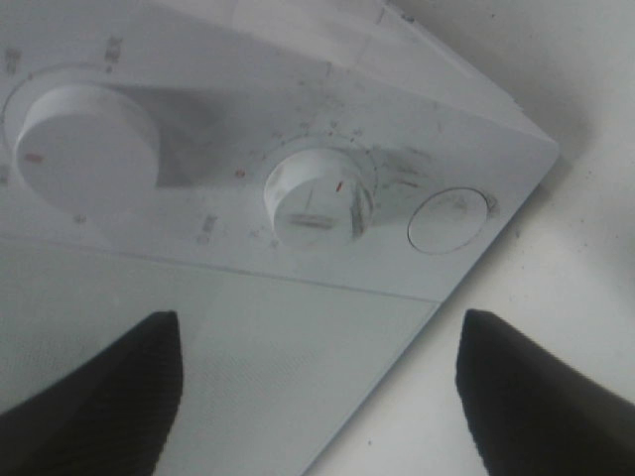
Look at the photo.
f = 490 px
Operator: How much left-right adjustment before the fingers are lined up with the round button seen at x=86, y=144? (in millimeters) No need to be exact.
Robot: Maybe 61 millimetres to the left.
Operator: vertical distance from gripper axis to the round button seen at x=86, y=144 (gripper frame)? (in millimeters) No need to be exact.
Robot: Looks like 43 millimetres up.
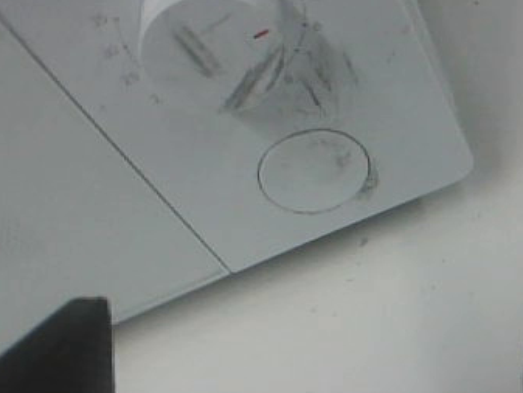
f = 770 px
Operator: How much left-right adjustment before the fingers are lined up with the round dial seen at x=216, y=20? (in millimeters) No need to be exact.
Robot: Maybe 22 millimetres to the left.
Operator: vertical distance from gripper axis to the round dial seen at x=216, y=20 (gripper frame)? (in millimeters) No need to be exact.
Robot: Looks like 36 millimetres up.
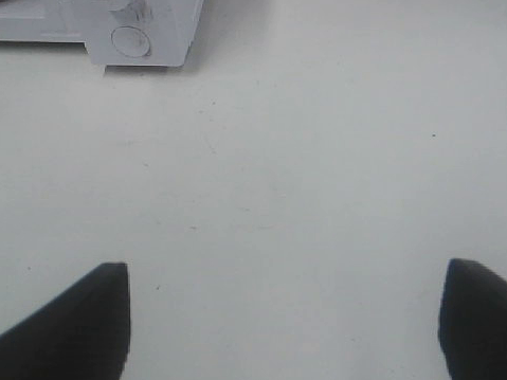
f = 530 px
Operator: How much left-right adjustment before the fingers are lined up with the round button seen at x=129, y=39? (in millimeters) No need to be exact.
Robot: Maybe 138 millimetres to the left.
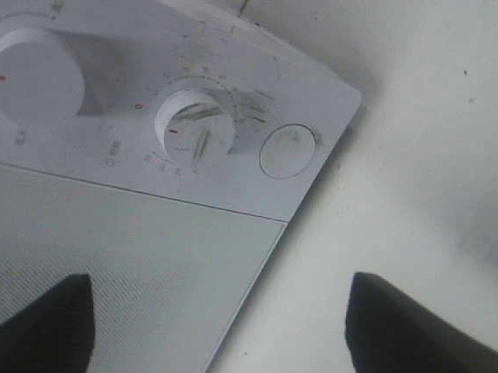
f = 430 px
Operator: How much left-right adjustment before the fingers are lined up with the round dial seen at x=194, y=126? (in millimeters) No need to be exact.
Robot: Maybe 9 millimetres to the left.
